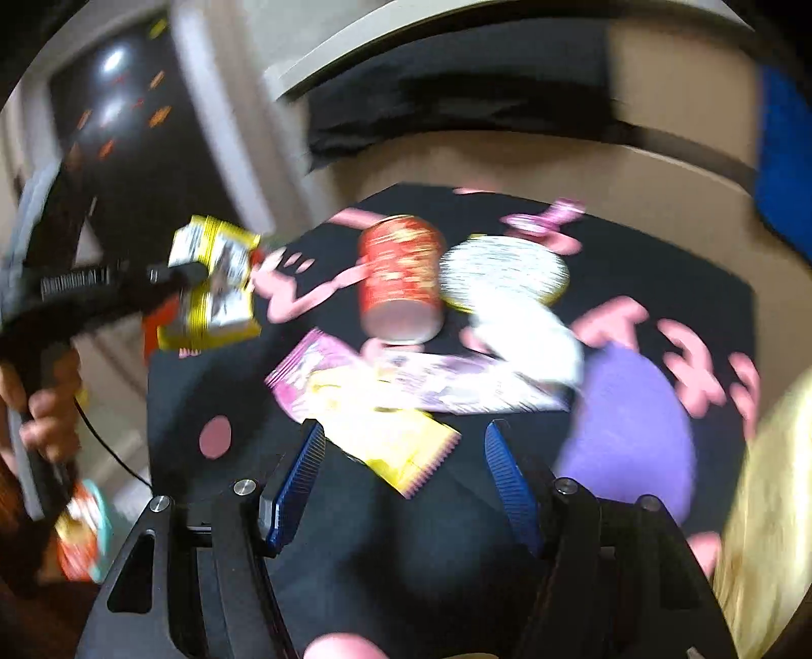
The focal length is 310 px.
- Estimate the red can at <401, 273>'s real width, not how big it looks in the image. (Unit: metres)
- Maybe 0.054 m.
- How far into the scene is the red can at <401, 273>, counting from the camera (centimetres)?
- Approximately 20.1 cm.
